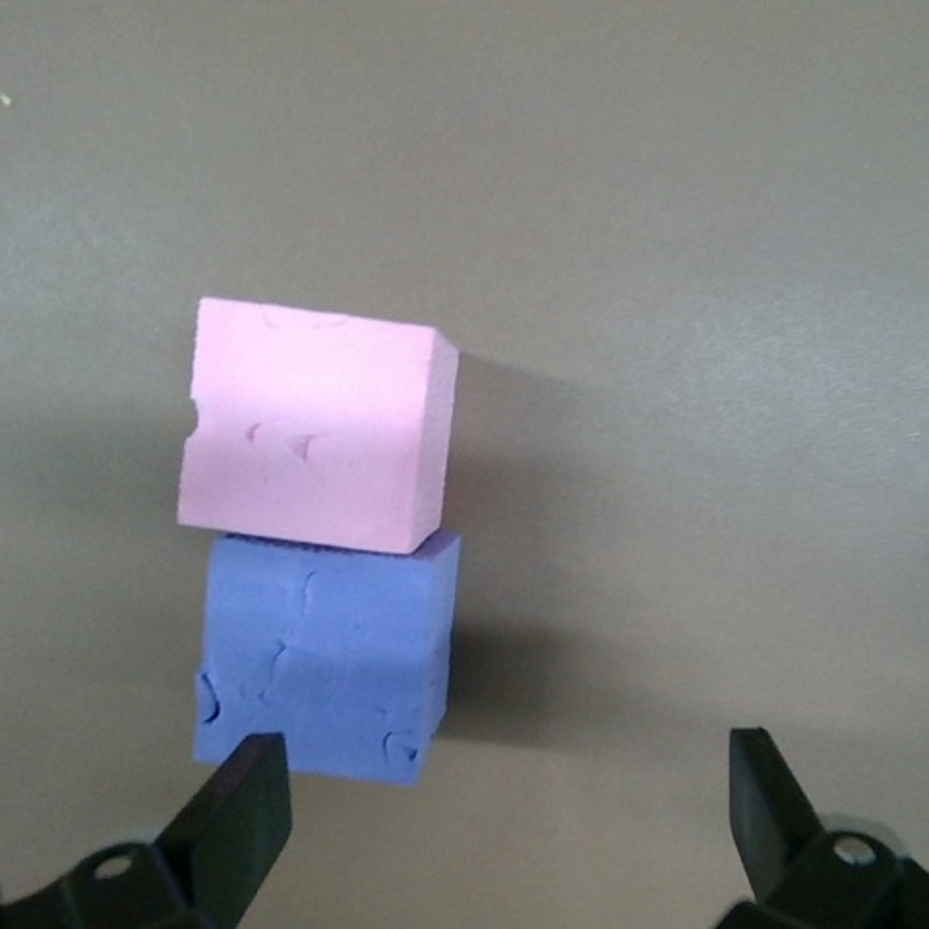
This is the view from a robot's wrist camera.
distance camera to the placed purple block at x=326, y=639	0.198 m
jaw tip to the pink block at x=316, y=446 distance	0.089 m
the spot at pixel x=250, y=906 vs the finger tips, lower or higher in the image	Lower
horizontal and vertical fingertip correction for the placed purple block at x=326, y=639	Left: 0.051 m and up: 0.010 m
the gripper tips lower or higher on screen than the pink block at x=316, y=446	Lower
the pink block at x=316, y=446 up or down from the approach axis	Up
